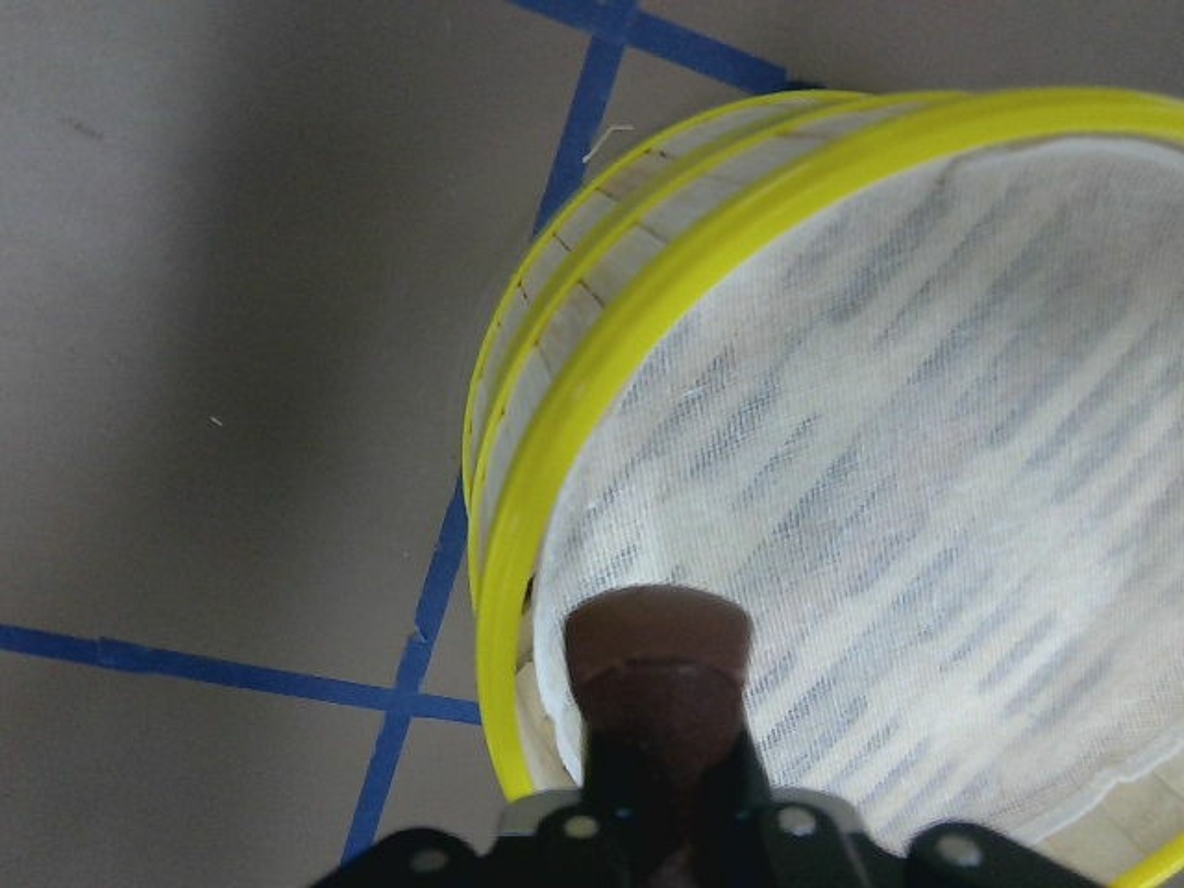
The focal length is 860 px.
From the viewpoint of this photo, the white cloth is 8 in away.
